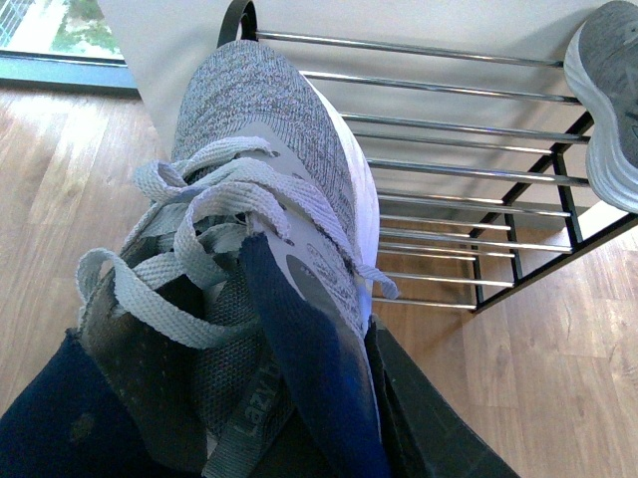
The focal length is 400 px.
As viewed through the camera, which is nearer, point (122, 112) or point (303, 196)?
point (303, 196)

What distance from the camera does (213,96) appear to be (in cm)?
14.7

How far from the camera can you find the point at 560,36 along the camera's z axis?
0.42 metres

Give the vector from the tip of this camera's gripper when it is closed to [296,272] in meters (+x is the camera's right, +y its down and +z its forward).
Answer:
(-0.013, -0.016, -0.026)

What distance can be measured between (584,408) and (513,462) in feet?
0.58

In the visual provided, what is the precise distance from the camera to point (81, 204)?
837mm

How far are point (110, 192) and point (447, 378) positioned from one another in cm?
78.6

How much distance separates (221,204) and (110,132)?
0.99 m

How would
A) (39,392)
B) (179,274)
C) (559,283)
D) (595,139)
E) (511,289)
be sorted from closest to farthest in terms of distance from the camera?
(39,392), (179,274), (595,139), (511,289), (559,283)

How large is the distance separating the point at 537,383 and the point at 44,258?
3.233 feet

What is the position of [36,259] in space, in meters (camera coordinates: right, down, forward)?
(-0.557, 0.030, 0.781)

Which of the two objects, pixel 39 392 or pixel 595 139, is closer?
pixel 39 392

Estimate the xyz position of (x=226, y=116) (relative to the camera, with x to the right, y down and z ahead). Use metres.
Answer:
(-0.030, -0.043, 0.132)

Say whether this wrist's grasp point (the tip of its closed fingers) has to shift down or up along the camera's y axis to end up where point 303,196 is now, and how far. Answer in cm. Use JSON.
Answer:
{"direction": "up", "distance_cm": 3.2}

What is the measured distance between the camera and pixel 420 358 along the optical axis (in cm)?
75.5

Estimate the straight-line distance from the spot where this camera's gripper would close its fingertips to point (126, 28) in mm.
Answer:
517

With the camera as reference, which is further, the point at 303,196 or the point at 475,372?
the point at 475,372

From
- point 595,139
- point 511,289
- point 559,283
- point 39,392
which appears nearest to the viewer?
point 39,392

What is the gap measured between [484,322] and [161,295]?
0.81 m

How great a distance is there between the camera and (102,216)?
0.83 m

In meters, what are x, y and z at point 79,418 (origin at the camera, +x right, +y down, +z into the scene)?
(-0.038, 0.027, 0.062)

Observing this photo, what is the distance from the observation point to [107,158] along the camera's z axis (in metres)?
0.89

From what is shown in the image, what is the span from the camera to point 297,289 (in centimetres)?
7.1

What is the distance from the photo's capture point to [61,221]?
0.82m

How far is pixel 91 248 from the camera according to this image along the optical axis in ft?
2.62

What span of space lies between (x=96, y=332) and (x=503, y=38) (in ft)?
1.59

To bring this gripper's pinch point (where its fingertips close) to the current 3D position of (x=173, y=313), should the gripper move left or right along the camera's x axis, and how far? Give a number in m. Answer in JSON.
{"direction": "left", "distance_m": 0.037}
